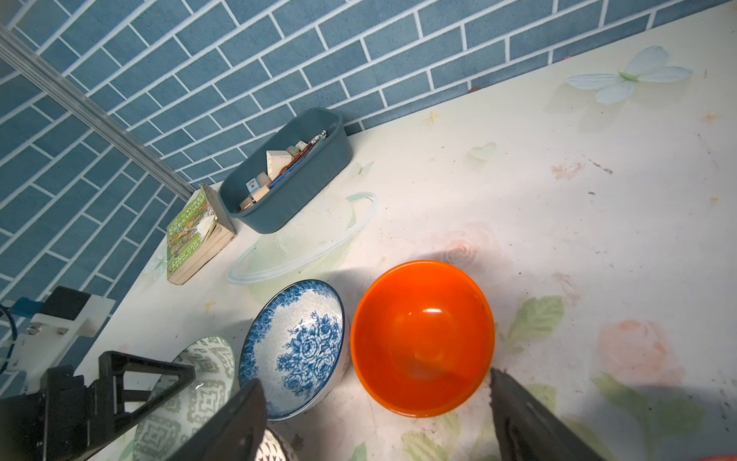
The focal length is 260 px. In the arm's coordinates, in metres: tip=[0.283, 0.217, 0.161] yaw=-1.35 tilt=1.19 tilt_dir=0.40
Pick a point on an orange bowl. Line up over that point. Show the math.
Orange bowl: at (423, 320)
Where the gripper would land: (453, 431)
Offset right in the picture ≈ -0.009 m
Offset up in the picture ≈ 0.079 m
Picture right, in the arm's axes = (cos(yaw), sin(yaw)) = (cos(-1.35), sin(-1.35)) = (0.219, -0.976)
Picture up, in the arm's axes = (-sin(yaw), cos(yaw)) = (0.976, 0.219)
Move = offset right × picture right + offset up × picture up = -0.009 × (0.219, -0.976) + 0.079 × (0.976, 0.219) = (0.075, 0.026) m
Target = tip + move = (0.283, 0.217) + (0.075, 0.026) = (0.358, 0.243) m
Length of the move = √(0.075² + 0.026²) = 0.079 m
Lined up before the move (within 0.02 m)? 0.079 ≥ 0.02, so no
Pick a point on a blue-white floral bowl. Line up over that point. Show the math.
Blue-white floral bowl: at (295, 354)
Where the gripper would land: (453, 431)
Offset right in the picture ≈ -0.154 m
Offset up in the picture ≈ 0.067 m
Picture right, in the arm's axes = (cos(yaw), sin(yaw)) = (cos(-1.35), sin(-1.35)) = (0.219, -0.976)
Picture up, in the arm's axes = (-sin(yaw), cos(yaw)) = (0.976, 0.219)
Move = offset right × picture right + offset up × picture up = -0.154 × (0.219, -0.976) + 0.067 × (0.976, 0.219) = (0.032, 0.165) m
Target = tip + move = (0.283, 0.217) + (0.032, 0.165) = (0.315, 0.382) m
Length of the move = √(0.032² + 0.165²) = 0.168 m
Lined up before the move (within 0.02 m)? 0.168 ≥ 0.02, so no
